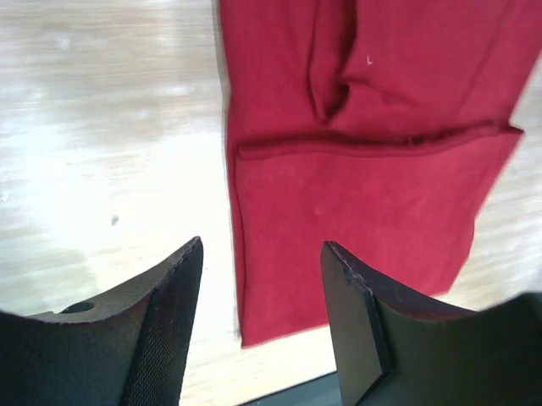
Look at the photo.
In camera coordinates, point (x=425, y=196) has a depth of 0.289 m.
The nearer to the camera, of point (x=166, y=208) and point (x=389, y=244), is point (x=166, y=208).
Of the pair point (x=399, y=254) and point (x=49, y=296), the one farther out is point (x=399, y=254).
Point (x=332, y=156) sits 0.237 m from the camera.
